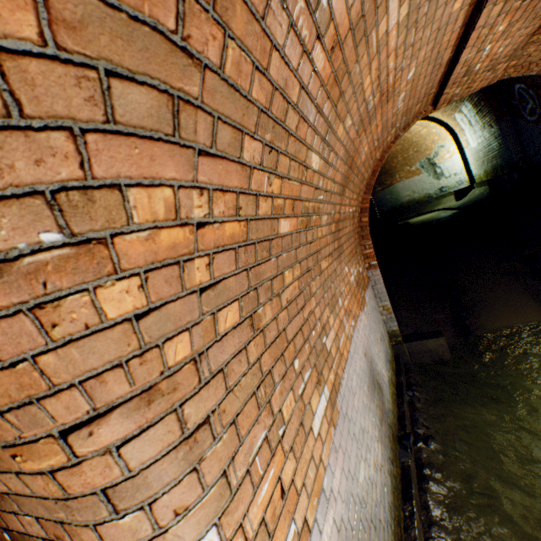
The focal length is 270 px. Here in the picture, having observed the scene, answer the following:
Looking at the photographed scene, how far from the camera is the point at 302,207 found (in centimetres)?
162

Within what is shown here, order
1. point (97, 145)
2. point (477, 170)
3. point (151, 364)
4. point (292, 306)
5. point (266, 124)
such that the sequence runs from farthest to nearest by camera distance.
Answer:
point (477, 170) > point (292, 306) > point (266, 124) > point (151, 364) > point (97, 145)

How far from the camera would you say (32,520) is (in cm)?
80

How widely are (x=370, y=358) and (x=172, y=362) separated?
3188 mm

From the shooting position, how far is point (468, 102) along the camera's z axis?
31.4 ft

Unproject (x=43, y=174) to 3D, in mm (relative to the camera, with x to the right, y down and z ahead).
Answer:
(-373, -158, 444)

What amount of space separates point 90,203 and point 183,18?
1.37ft

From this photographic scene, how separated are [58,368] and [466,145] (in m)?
15.5

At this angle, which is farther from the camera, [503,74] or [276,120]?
[503,74]

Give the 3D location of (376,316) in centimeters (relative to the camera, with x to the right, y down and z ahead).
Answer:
(191, 83, 488)

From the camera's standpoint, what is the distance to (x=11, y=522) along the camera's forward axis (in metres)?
0.89

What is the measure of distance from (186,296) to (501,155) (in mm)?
12210

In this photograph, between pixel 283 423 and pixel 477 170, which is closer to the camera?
pixel 283 423

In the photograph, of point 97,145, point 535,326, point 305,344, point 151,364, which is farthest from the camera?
point 535,326

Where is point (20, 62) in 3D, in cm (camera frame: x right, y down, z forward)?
(-36, -30, 39)

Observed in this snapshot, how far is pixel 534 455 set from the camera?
3184 mm

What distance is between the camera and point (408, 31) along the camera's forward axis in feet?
6.46

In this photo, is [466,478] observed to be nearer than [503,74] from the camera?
Yes

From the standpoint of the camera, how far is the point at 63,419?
58 cm

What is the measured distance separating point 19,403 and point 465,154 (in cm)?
1606

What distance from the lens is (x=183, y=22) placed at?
55 cm

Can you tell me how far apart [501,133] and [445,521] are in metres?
9.97

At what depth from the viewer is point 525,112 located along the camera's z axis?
7.00 meters
